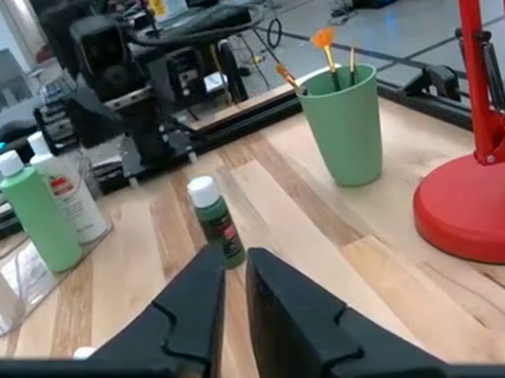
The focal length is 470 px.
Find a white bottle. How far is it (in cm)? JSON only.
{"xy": [84, 217], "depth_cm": 64.6}
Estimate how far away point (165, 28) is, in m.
1.23
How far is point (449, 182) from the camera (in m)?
0.44
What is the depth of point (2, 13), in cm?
475.9
